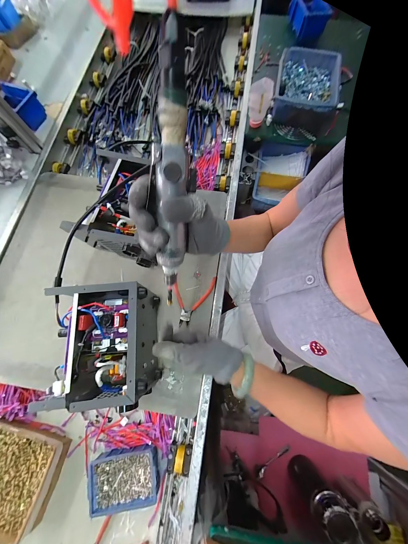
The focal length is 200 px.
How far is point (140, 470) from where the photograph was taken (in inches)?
17.95

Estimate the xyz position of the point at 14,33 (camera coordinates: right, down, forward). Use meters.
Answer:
(-0.756, -0.954, 0.806)

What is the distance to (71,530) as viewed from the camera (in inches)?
18.42

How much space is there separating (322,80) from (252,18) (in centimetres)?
57.9

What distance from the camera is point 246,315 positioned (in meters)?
0.54

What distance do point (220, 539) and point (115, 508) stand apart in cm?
22.7

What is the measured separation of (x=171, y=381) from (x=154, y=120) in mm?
898

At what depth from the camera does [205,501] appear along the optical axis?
437 mm

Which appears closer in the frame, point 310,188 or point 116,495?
point 310,188

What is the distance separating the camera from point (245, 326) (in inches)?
21.51

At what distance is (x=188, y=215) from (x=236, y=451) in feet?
2.99

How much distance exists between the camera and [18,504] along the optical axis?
44.7 centimetres

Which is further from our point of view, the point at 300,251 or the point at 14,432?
the point at 14,432

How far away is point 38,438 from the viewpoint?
471mm

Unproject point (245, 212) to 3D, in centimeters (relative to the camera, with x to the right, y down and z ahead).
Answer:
(16.7, -23.6, 80.0)

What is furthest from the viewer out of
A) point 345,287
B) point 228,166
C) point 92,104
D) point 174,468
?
point 92,104

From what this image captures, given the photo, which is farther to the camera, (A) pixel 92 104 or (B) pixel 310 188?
(A) pixel 92 104

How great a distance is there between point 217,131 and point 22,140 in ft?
2.10

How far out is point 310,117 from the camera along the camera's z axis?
2.027 feet

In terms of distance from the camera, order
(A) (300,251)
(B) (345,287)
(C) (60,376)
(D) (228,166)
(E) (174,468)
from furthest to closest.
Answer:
(D) (228,166) → (E) (174,468) → (C) (60,376) → (A) (300,251) → (B) (345,287)

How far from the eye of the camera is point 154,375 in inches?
17.82

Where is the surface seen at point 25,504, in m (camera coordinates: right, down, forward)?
(-0.396, 0.515, 0.447)
